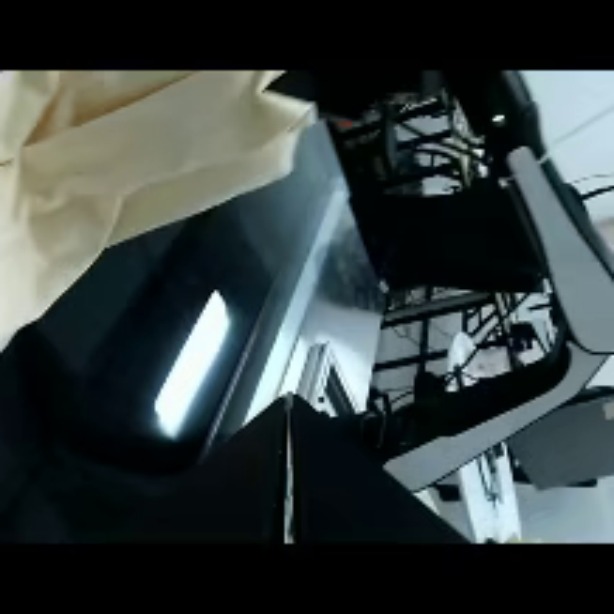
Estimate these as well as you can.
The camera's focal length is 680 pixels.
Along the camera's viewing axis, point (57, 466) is 46.1 cm out.
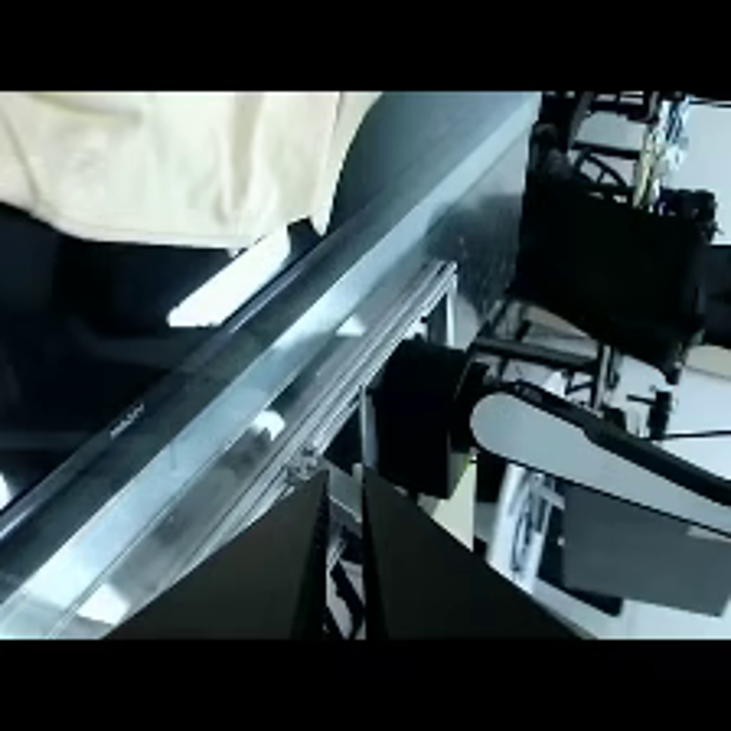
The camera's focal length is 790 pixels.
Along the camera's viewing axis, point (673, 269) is 167.6 cm out.
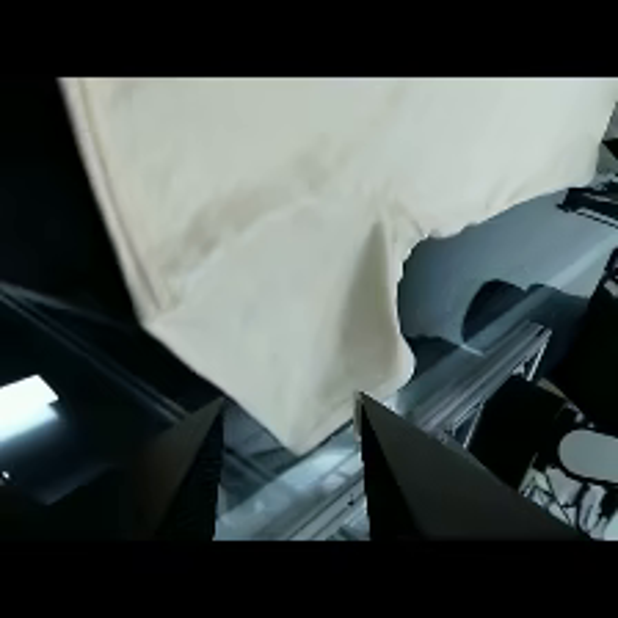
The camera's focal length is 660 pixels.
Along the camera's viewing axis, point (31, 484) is 26.5 cm out.
